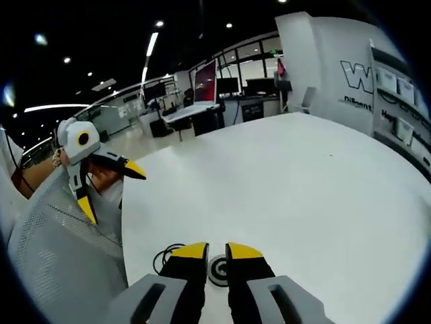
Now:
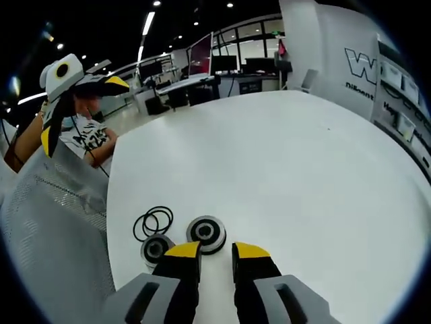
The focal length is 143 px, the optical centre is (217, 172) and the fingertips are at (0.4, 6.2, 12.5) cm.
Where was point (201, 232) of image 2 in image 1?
[219, 269]
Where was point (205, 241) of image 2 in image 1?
[221, 277]
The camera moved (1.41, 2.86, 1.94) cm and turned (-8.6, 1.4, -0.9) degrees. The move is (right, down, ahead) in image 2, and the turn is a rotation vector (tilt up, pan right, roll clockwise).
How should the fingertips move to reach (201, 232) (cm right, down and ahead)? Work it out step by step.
Match in image 1: (219, 269)
Lens distortion: too large to triangulate
Estimated depth ≈ 13.9 cm
Right of the camera ≈ -1.7 cm
Down from the camera ≈ 6.3 cm
From the fingertips = (right, down, depth) − fingertips = (-1.7, 6.3, 13.9) − (0.4, 6.2, 12.5) = (-2.1, 0.1, 1.4) cm
Between the fingers? maybe
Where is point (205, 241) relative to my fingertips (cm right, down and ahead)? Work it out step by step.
Match in image 1: (221, 277)
Lens distortion: too large to triangulate
Estimated depth ≈ 13.1 cm
Right of the camera ≈ -1.1 cm
Down from the camera ≈ 7.0 cm
From the fingertips = (right, down, depth) − fingertips = (-1.1, 7.0, 13.1) − (0.4, 6.2, 12.5) = (-1.5, 0.8, 0.6) cm
Between the fingers? maybe
